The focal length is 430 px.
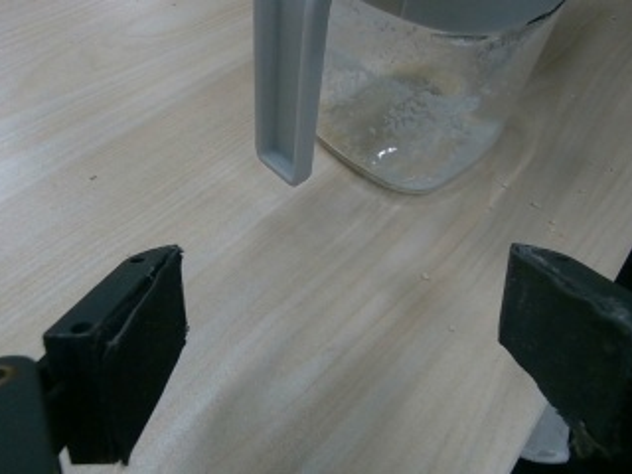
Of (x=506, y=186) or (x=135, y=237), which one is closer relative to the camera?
(x=135, y=237)

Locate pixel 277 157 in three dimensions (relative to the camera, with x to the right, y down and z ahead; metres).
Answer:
(-0.013, -0.027, 0.144)

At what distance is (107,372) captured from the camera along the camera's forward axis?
6.3 centimetres

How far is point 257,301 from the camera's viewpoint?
14.2cm

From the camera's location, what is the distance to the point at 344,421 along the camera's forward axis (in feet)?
0.397

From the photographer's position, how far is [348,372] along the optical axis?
0.129 metres

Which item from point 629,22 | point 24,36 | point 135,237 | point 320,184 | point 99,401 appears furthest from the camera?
point 629,22

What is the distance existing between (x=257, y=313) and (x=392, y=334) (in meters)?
0.044

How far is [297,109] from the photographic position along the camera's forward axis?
0.405 ft

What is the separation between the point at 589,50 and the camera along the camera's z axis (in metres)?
0.248

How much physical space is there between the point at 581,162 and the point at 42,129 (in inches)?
9.40

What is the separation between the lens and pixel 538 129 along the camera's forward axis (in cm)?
20.2

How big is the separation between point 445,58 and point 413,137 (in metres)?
0.032

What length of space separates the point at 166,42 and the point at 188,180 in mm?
108

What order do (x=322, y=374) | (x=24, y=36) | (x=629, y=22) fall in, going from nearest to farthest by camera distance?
(x=322, y=374) → (x=24, y=36) → (x=629, y=22)

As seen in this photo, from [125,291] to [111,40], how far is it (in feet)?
0.693

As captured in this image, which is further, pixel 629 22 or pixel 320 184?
pixel 629 22

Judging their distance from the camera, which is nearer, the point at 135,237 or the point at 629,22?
the point at 135,237

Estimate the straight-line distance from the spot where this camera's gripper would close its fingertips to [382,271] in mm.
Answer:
41

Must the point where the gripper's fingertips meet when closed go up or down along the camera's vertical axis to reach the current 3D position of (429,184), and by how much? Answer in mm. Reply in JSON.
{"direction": "up", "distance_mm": 28}

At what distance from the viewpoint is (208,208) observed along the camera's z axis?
16.4 centimetres

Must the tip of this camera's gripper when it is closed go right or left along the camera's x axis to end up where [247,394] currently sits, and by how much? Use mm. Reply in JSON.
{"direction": "left", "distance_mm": 28}

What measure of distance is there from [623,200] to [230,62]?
0.637 feet

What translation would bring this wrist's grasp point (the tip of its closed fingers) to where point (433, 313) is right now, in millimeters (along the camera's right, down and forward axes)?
(31, 18, 29)

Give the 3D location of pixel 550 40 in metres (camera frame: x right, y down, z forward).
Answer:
(0.138, -0.116, 0.253)

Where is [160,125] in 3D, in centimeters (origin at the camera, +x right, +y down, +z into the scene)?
(-7.0, -5.0, 19.1)

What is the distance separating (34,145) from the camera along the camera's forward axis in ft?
0.590
